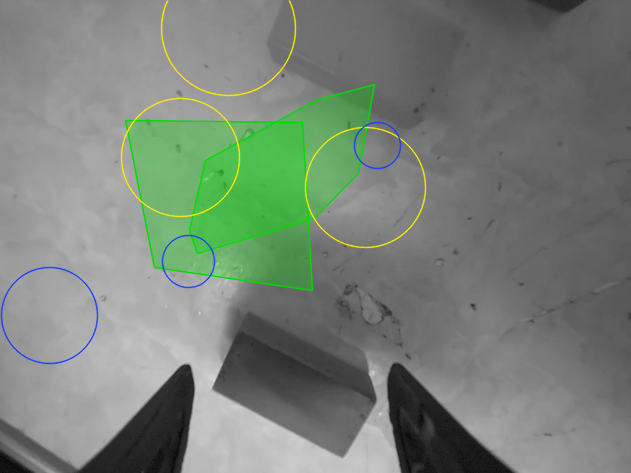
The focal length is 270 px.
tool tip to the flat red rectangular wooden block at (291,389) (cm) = 1.3
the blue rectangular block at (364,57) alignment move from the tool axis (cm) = 2.5 to the right and 9.7 up
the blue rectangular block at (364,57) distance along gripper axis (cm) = 3.7
